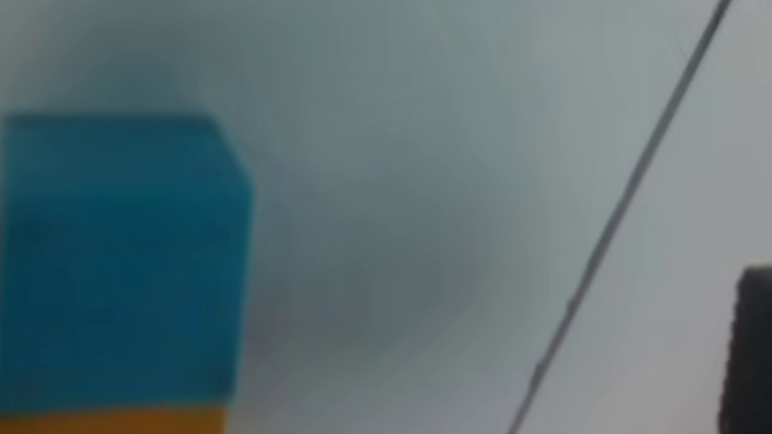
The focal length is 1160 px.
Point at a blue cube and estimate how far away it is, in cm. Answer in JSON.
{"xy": [117, 257], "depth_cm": 17.2}
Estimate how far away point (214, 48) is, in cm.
22.4
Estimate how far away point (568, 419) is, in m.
0.270
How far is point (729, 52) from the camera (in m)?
0.260
